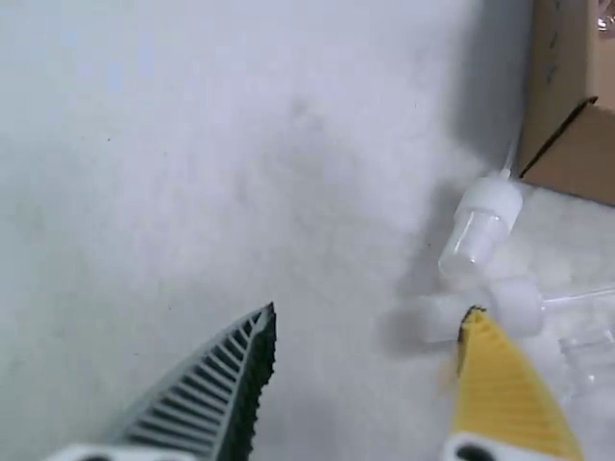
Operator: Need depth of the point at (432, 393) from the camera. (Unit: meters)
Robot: It's roughly 0.157 meters from the lens.
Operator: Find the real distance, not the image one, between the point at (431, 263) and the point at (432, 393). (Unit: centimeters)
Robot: Somewhere around 4.9 centimeters.
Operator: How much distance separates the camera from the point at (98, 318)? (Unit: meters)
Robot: It's roughly 0.163 meters from the lens.
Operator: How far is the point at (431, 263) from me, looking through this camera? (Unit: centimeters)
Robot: Maybe 17.6 centimeters.
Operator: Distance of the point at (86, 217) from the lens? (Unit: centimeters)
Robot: It's roughly 17.8 centimeters from the lens.
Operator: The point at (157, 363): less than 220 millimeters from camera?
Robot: Yes.
